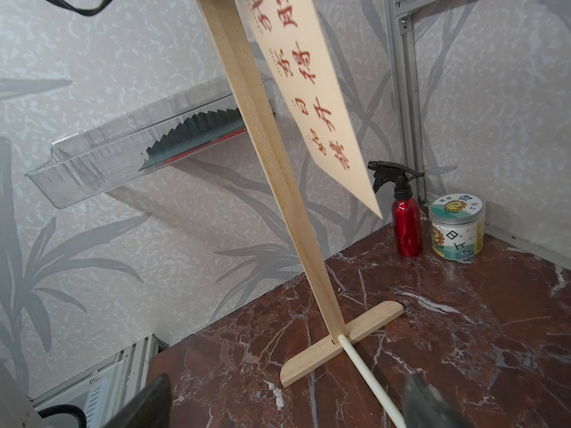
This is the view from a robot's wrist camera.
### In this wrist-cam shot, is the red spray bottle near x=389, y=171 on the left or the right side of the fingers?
Right, no doubt.

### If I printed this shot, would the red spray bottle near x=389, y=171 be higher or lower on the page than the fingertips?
In the shot, the red spray bottle near x=389, y=171 appears higher than the fingertips.

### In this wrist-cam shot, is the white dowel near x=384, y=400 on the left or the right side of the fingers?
Right, no doubt.

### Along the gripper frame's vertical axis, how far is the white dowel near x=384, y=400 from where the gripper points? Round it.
Go 23 centimetres down.

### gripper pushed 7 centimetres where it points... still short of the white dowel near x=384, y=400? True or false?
true

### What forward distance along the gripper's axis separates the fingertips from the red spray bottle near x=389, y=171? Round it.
The red spray bottle near x=389, y=171 is 40 centimetres ahead.

